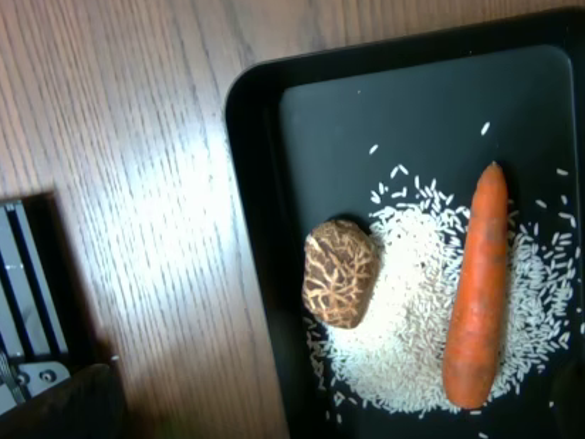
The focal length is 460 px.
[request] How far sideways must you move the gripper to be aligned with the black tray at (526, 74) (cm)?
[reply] The TCP must translate sideways to align with the black tray at (526, 74), by 9.8 centimeters right.
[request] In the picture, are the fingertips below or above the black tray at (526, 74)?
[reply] The fingertips appear below the black tray at (526, 74) in the picture.
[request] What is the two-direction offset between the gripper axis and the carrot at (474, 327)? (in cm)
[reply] In the gripper frame, pointing the fingers straight at the carrot at (474, 327) calls for a shift of 7.5 centimeters right and 8.9 centimeters down.
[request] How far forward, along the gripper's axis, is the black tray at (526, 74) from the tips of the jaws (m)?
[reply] Ignoring sideways offset, the black tray at (526, 74) is ahead of the fingertips along the approach axis by 0.178 meters.
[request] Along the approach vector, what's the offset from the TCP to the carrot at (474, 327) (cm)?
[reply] Depth-wise, along the approach, the carrot at (474, 327) lies in front of the fingers by 13.0 centimeters.
